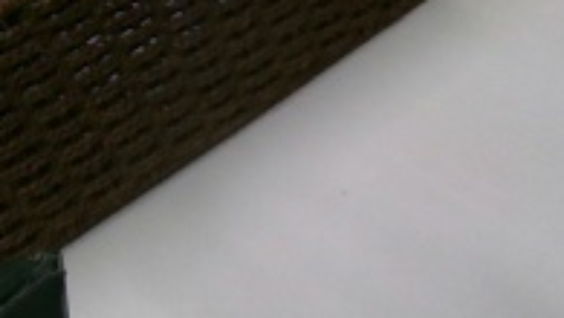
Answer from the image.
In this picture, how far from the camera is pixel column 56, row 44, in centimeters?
about 29.6 cm
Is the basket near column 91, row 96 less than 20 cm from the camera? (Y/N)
N
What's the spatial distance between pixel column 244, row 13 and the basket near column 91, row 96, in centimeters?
about 9.2 cm
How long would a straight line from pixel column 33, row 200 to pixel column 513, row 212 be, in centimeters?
about 23.2 cm
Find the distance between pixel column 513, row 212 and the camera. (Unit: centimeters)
about 28.0 cm
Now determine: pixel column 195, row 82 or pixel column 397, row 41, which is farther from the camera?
pixel column 397, row 41
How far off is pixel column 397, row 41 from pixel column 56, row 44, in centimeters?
about 20.7 cm
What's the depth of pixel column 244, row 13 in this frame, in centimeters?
about 34.6 cm
